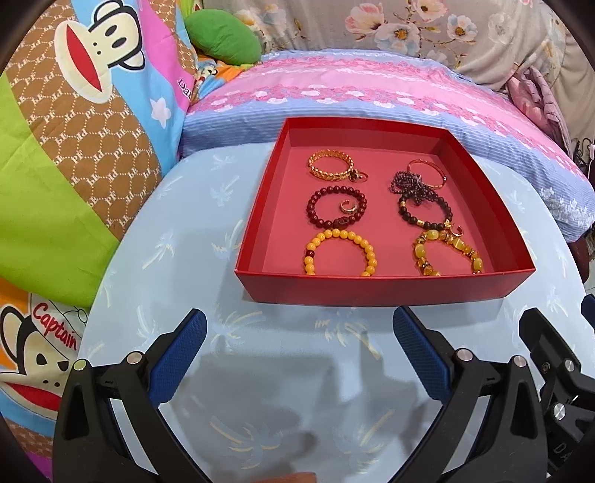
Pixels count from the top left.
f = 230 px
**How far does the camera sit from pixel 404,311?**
3.7 in.

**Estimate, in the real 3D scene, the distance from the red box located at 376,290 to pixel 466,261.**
4.6 in.

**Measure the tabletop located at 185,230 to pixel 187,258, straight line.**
1.6 in.

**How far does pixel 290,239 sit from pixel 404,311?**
5.3 in.

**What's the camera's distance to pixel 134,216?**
10.5 in.

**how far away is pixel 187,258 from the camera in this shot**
8.2 in.

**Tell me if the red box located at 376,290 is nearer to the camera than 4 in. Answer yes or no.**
No.

